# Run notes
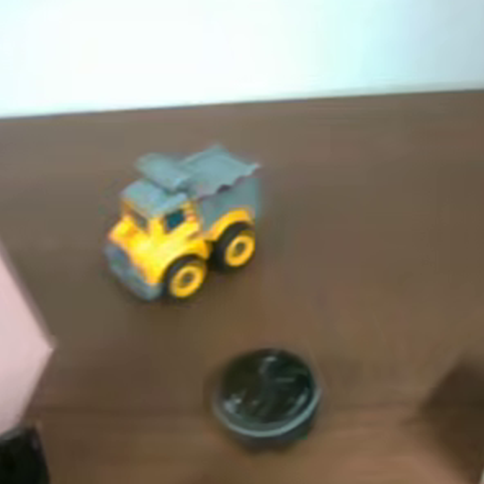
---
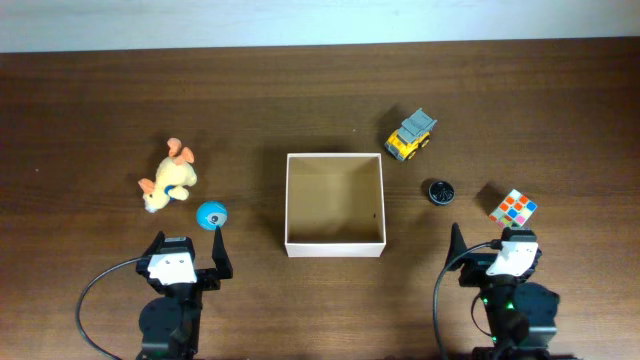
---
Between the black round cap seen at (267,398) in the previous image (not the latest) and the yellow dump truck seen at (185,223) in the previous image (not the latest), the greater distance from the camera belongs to the yellow dump truck.
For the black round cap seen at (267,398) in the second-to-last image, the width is 2.0 in.
